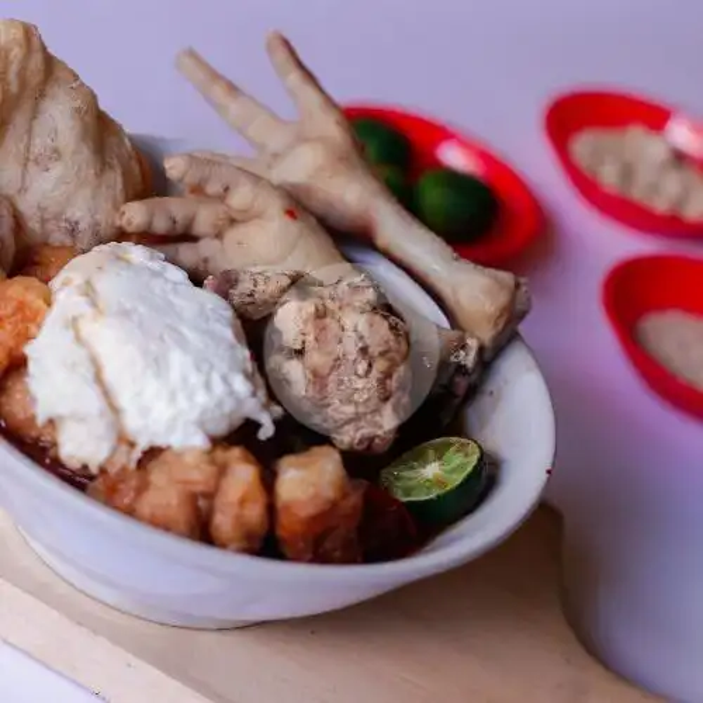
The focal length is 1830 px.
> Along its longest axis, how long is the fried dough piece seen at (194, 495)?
around 4.6 centimeters
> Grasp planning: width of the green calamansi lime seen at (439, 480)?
About 2.9 centimeters across.
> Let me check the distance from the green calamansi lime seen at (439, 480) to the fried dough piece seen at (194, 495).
~7.5 centimeters
